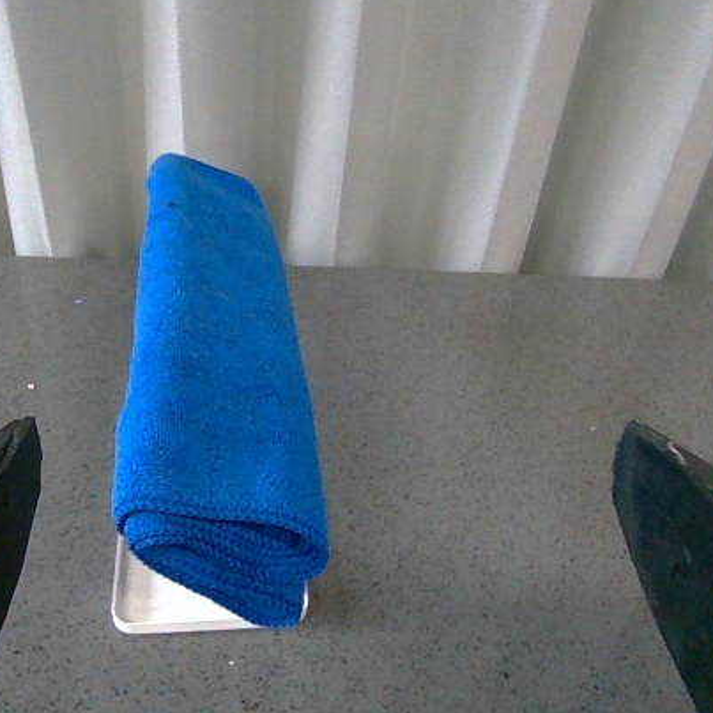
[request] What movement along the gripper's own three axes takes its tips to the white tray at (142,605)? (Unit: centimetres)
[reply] Left: 7.1 cm, down: 26.9 cm and forward: 17.3 cm.
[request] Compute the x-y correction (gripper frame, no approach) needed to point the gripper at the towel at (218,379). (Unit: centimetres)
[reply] Left: 2.7 cm and down: 13.7 cm.
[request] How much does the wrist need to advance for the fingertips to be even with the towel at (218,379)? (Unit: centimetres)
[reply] 20.4 cm.
